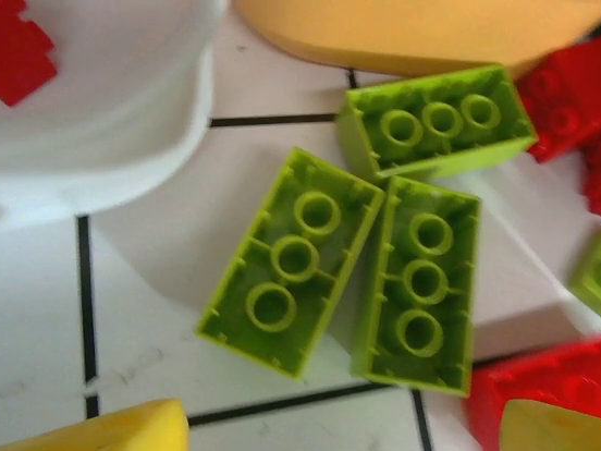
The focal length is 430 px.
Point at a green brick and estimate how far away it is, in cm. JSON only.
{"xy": [269, 309], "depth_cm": 12.6}
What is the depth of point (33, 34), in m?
0.126
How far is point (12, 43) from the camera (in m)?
0.122
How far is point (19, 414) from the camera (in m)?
0.121
